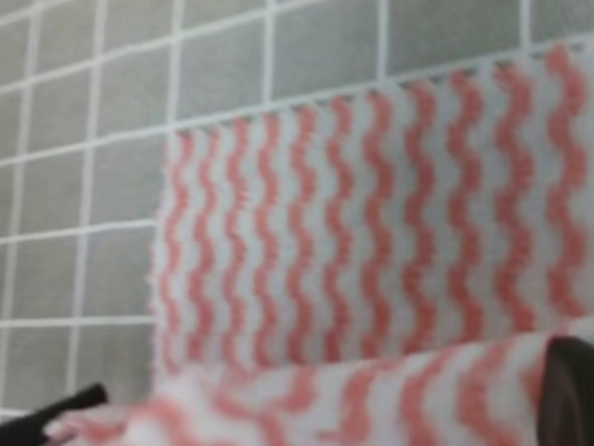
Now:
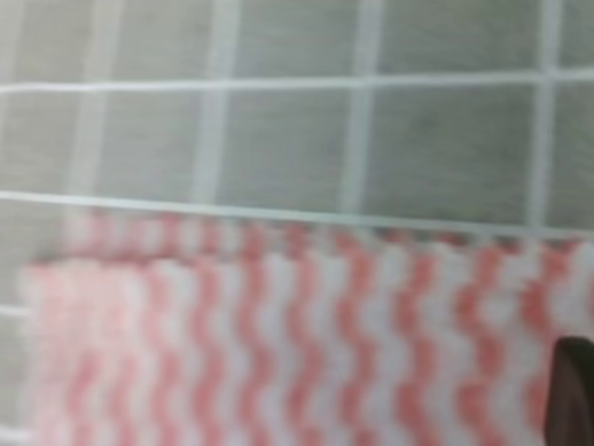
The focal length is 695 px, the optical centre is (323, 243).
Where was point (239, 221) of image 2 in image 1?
[299, 107]
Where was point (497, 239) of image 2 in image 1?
[496, 63]
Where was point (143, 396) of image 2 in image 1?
[244, 253]
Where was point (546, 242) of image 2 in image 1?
[534, 55]
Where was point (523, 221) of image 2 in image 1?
[517, 45]
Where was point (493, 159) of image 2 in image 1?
[488, 6]
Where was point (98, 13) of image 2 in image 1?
out of view
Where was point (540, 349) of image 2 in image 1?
[542, 135]
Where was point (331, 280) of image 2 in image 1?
[376, 129]
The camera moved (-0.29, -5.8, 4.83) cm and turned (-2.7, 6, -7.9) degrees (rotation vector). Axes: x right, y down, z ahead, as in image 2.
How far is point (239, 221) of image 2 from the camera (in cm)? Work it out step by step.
In image 1: (299, 107)
Lens distortion: small
Corrected for the turn = (299, 107) rotated by (2.7, -6, 7.9) degrees = (247, 64)
Parallax in y = 64 − 221 = -157 px
Pixels from centre = 64 − 243 = -179 px
Depth = (focal length × move down − pixels from centre × move ahead) / parallax = (695 × (-5.8) − (-179) × 4.83) / (-157) = (-4031 − (-864.57)) / (-157) = -3166.43 / (-157) = 20.2 cm
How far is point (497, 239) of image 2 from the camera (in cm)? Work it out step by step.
In image 1: (496, 63)
Lens distortion: small
Corrected for the turn = (496, 63) rotated by (2.7, -6, 7.9) degrees = (447, 53)
Parallax in y = 53 − 239 = -186 px
Pixels from centre = 53 − 243 = -190 px
Depth = (focal length × move down − pixels from centre × move ahead) / parallax = (695 × (-5.8) − (-190) × 4.83) / (-186) = (-4031 − (-917.7)) / (-186) = -3113.3 / (-186) = 16.7 cm
